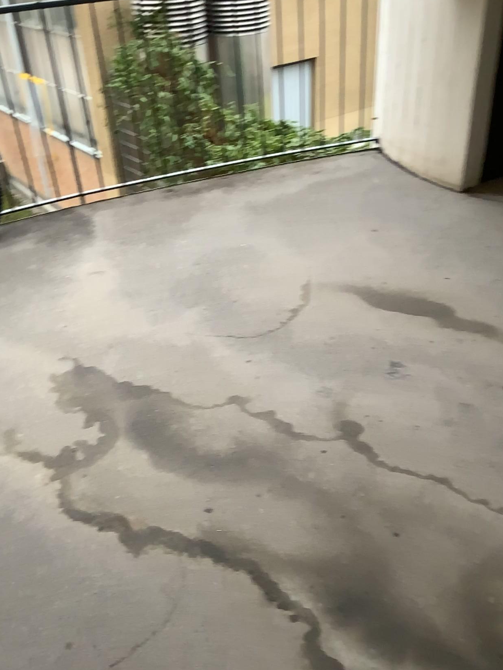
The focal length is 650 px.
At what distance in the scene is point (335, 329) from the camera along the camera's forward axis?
2463 millimetres

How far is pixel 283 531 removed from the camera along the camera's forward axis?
1.68m

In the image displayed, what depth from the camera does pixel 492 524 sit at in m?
1.66

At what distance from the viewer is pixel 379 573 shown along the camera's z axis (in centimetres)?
156

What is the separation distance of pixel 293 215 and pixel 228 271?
0.66 meters

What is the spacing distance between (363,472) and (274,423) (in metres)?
0.33

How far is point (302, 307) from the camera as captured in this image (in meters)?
2.61

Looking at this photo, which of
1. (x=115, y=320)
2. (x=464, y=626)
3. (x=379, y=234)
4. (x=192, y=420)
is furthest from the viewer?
(x=379, y=234)

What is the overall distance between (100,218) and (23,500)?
201 cm

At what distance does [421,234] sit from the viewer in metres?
3.12

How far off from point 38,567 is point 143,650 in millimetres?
366

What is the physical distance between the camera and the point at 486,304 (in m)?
2.58

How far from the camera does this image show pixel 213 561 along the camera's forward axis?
5.27 feet

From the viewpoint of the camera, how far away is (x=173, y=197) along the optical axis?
12.2 feet

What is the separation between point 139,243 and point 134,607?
202 cm

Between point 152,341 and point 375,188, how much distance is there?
5.90 feet

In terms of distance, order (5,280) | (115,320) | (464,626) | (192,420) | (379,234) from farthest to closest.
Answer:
1. (379,234)
2. (5,280)
3. (115,320)
4. (192,420)
5. (464,626)

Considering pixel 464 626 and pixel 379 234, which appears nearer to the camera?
pixel 464 626

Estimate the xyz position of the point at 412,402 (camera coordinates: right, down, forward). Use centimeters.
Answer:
(51, 22, 208)

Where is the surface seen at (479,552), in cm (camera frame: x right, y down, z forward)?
(56, 53, 159)

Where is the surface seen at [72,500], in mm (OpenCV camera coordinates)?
(-495, 458, 1791)

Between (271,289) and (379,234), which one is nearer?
(271,289)
